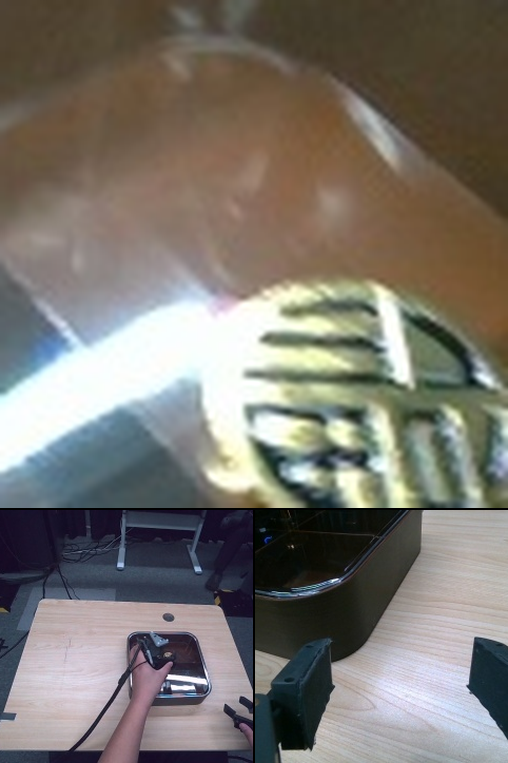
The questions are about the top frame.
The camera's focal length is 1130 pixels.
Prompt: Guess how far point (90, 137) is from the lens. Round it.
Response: 25 cm

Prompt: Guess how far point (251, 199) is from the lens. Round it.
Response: 25 cm

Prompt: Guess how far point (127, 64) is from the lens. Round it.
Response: 27 cm

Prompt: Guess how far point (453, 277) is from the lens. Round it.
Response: 25 cm

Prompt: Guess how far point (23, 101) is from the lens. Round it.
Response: 25 cm

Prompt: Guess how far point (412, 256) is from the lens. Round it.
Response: 25 cm

